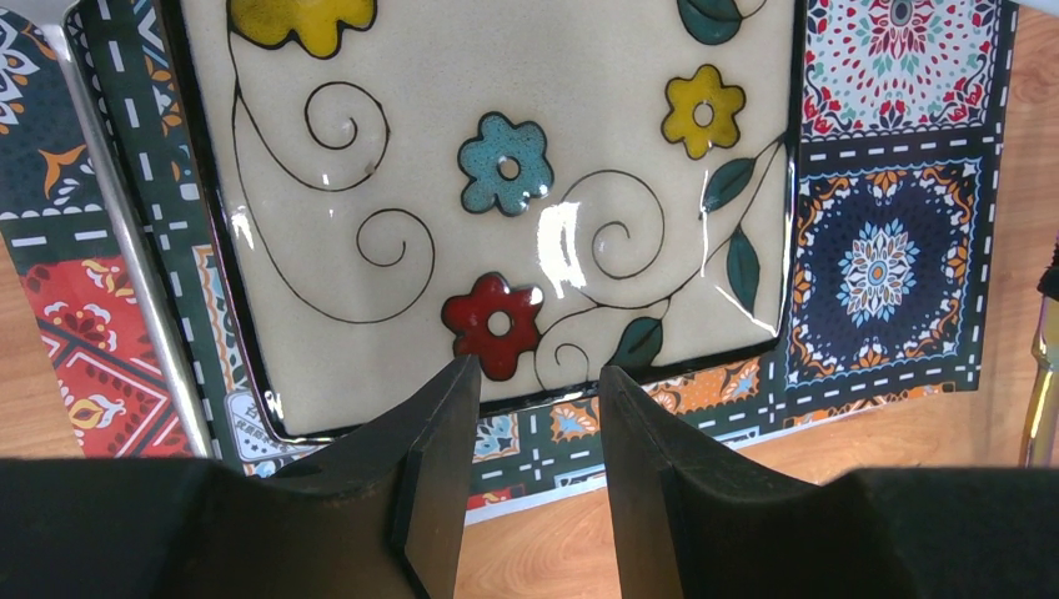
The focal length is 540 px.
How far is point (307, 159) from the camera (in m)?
0.172
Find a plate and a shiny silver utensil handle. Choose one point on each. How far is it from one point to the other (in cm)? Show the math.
Plate: at (497, 169), depth ≈ 19.2 cm
Shiny silver utensil handle: at (149, 287), depth ≈ 17.4 cm
Offset across the image ≈ 12.1 cm
Depth offset = 19.2 − 17.4 = 1.8 cm
Straight-line distance = √(offset across the image² + depth offset²) = √(12.1² + 1.8²) = 12.2 cm
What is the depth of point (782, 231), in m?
0.222
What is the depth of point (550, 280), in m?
0.206
